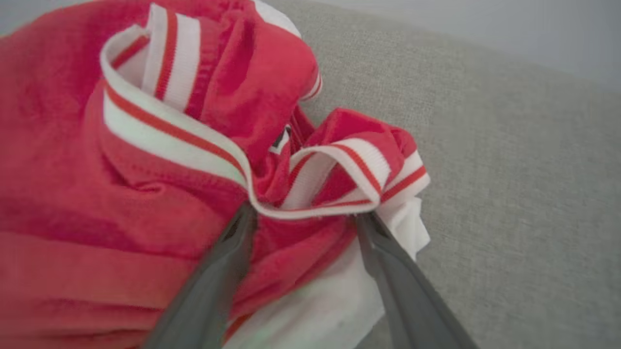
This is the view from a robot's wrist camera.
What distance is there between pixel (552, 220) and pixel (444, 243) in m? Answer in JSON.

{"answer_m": 0.066}

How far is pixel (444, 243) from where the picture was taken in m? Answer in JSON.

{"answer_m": 0.123}

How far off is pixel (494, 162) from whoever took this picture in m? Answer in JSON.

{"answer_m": 0.147}

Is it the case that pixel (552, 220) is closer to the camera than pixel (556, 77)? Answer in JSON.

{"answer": true}

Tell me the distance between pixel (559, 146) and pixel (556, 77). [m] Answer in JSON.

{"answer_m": 0.075}

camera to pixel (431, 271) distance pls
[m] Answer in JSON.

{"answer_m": 0.117}

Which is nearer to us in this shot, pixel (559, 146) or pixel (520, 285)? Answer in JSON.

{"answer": "pixel (520, 285)"}

